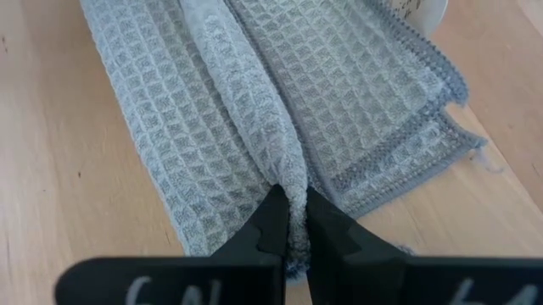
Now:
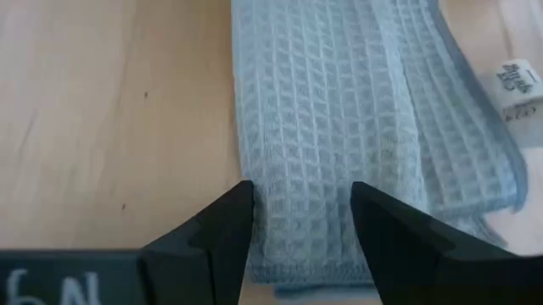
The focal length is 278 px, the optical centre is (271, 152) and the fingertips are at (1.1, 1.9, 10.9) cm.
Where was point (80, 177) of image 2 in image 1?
[58, 266]
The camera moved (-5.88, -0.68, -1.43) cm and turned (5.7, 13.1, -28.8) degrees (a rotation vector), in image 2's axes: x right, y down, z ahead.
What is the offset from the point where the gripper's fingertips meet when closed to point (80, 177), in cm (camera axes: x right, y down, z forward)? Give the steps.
In image 1: (58, 266)
Lens distortion: small
With the camera's turn undone = (58, 266) rotated by (-5.7, -13.1, 28.8) degrees = (-125, 160)
Shift in x = -125 - 80 = -205 px
Pixels from centre = -125 - 271 = -396 px
Depth = (focal length × move right - pixels from centre × move ahead) / shift = (278 × (-5.88) - (-396) × (-1.43)) / (-205) = (-1634.64 - 566.28) / (-205) = -2200.92 / (-205) = 10.7 cm
Right of the camera ≈ -7.5 cm
Down from the camera ≈ 1.0 cm
Offset = (right, down, depth) - fingertips = (-7.5, 1.0, 10.7) - (1.1, 1.9, 10.9) = (-8.6, -0.9, -0.2) cm
Between the fingers? no
